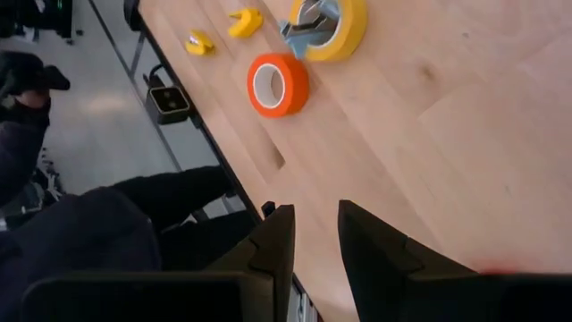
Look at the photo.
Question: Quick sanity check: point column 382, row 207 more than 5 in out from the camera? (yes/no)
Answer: yes

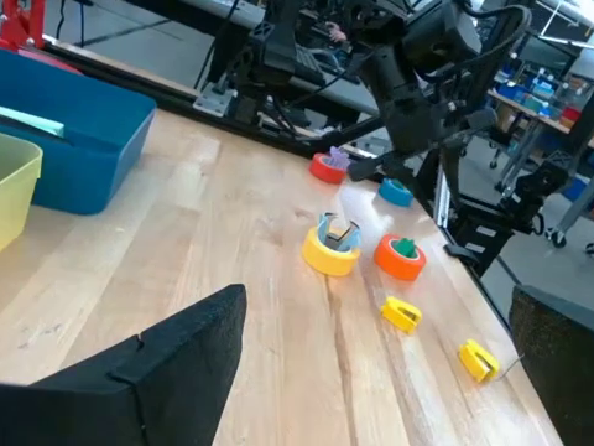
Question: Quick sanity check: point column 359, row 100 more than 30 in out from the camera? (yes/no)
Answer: yes

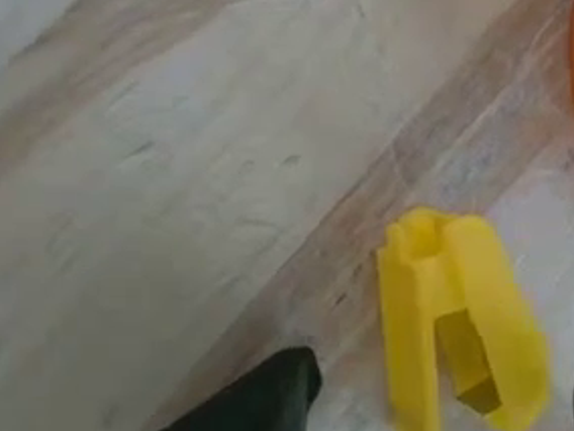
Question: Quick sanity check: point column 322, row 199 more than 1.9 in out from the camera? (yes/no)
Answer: yes

